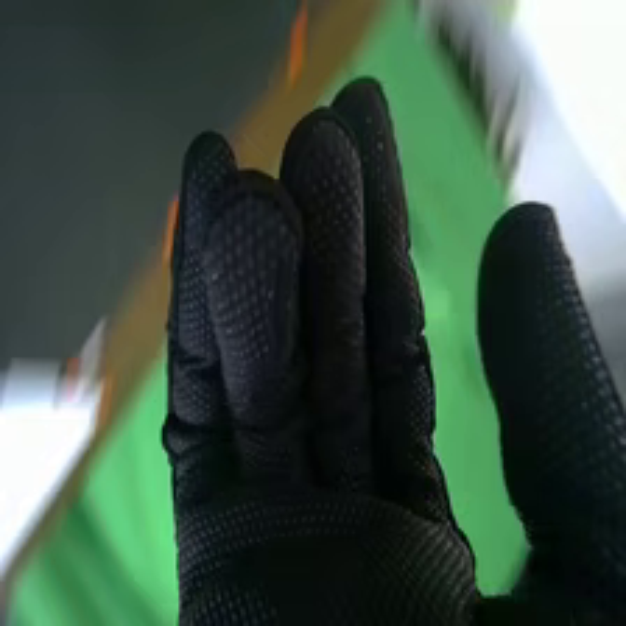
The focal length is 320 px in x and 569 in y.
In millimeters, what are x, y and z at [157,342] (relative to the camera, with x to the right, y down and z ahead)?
(-180, 20, 357)

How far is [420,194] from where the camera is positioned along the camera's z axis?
1.28 metres

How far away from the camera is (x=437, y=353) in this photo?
1256 millimetres

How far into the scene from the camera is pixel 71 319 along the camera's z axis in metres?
0.25

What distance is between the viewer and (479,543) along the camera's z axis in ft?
3.84

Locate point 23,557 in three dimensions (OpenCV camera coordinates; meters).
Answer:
(-0.319, 0.151, 0.342)

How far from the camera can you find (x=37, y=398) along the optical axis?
25.2 cm

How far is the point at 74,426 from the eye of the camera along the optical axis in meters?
0.30

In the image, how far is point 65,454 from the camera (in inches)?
12.26

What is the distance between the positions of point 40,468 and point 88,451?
0.176 feet

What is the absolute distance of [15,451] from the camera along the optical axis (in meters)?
0.26

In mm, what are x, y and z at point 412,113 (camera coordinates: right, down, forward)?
(403, -467, 1319)

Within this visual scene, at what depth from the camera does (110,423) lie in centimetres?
35.4
